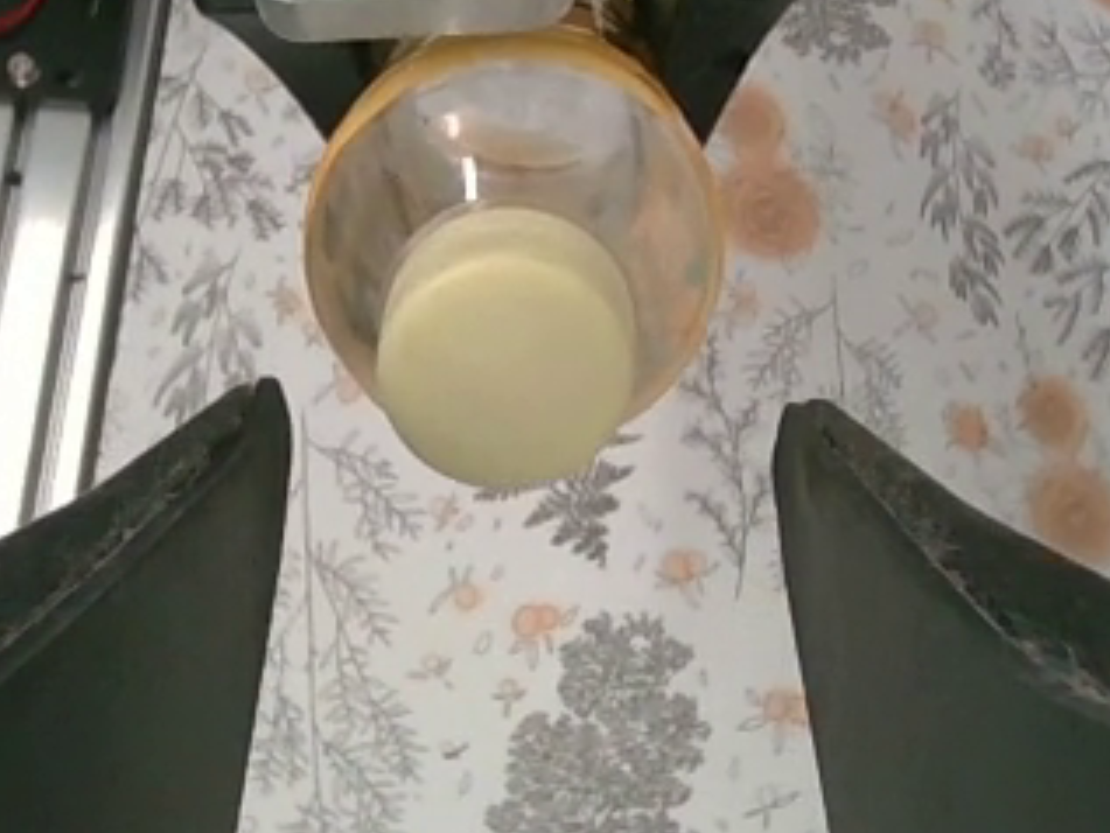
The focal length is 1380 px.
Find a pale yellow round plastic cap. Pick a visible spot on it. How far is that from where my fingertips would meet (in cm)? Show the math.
Where the fingertips would meet: at (529, 427), depth ≈ 14.9 cm
Pale yellow round plastic cap: at (512, 341), depth ≈ 15.4 cm
Forward = object depth − fingertip depth = 15.4 − 14.9 = 0.5 cm
Right of the fingertips ≈ -0.2 cm
Down from the fingertips ≈ -0.9 cm
Straight-line distance = √(forward² + right² + down²) = √(0.5² + (-0.2)² + (-0.9)²) = 1.0 cm
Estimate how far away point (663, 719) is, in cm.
49.8
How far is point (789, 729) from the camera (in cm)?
50.3
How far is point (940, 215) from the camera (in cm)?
58.8
